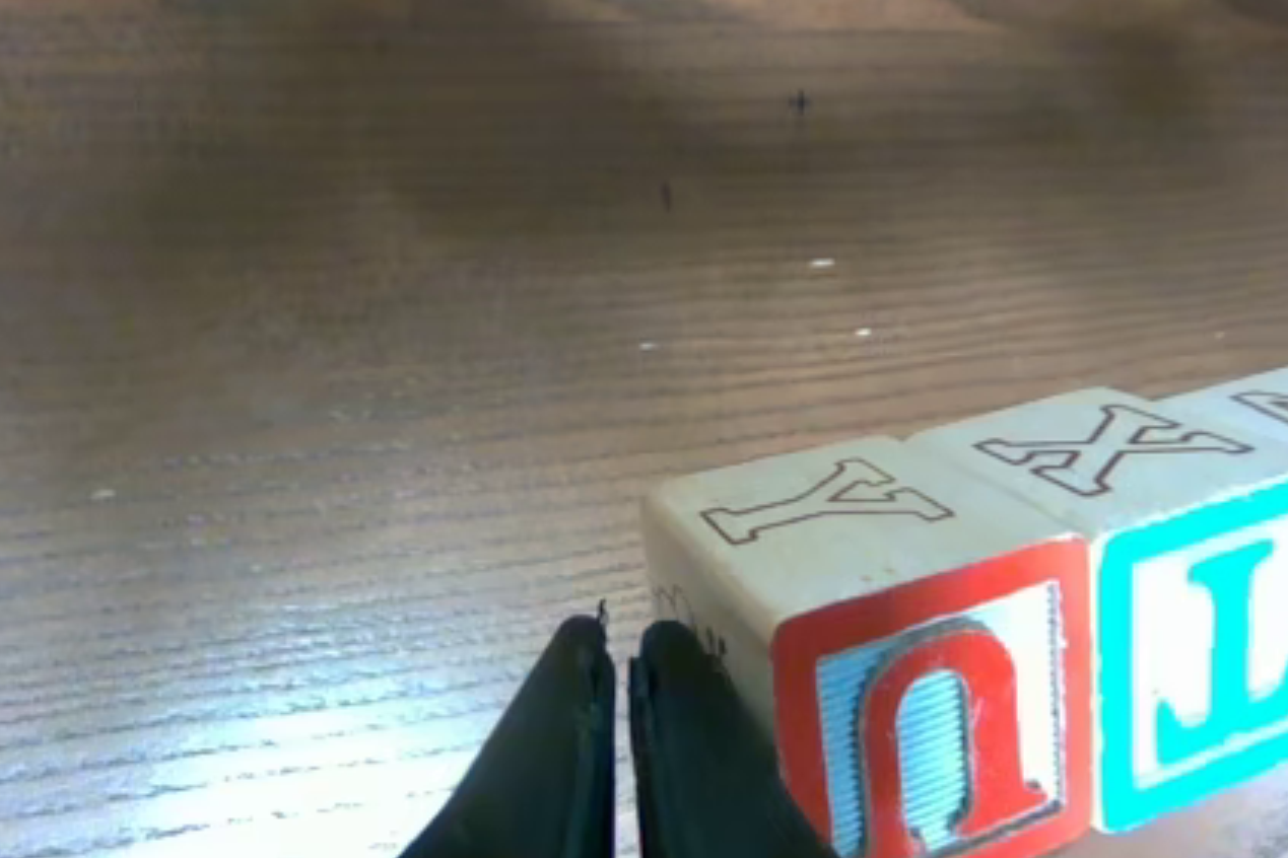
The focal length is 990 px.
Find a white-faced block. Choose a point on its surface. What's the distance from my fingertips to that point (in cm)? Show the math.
Where the fingertips would meet: at (617, 671), depth: about 9.5 cm
White-faced block: at (1207, 506), depth: about 8.4 cm
Forward = object depth - fingertip depth = 8.4 - 9.5 = -1.1 cm
Right of the fingertips: about 5.0 cm
Down from the fingertips: about -1.8 cm
Straight-line distance = sqrt(forward^2 + right^2 + down^2) = sqrt((-1.1)^2 + 5.0^2 + (-1.8)^2) = 5.4 cm
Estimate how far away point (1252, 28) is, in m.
0.261
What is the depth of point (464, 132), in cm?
18.9
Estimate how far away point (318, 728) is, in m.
0.173
